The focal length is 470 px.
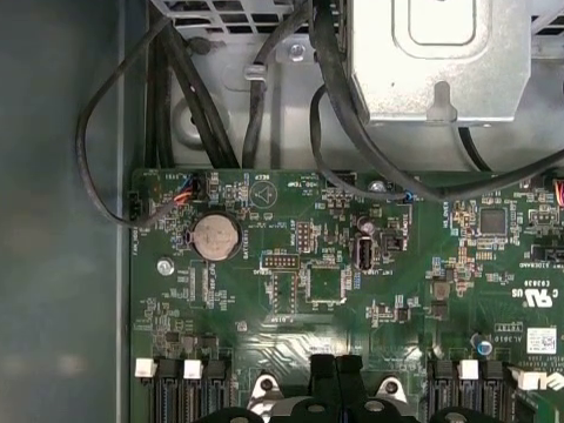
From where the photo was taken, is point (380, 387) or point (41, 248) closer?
point (41, 248)

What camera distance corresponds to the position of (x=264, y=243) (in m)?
0.210

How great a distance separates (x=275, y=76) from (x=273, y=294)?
102mm

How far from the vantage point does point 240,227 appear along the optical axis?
211 millimetres

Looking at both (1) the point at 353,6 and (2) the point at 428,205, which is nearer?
(1) the point at 353,6

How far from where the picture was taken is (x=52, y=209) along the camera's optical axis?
15.9 centimetres

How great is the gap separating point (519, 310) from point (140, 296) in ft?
0.557

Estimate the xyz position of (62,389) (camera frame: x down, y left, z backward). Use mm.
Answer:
(62, 76, -168)

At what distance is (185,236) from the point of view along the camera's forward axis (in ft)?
0.678

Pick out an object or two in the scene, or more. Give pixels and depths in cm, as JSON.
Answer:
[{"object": "metal drive cage", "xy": [442, 14], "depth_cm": 12.1}, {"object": "coin battery", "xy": [216, 239], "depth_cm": 20.6}]

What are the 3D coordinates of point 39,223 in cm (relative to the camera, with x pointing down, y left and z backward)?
(0.4, 7.7, -15.2)

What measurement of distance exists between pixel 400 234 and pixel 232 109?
0.099m

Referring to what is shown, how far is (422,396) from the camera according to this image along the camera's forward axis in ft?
0.675

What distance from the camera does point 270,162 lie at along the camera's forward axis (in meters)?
0.223

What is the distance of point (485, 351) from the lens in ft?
0.640

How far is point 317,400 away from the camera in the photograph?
11.9 cm

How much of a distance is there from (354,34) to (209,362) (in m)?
0.147
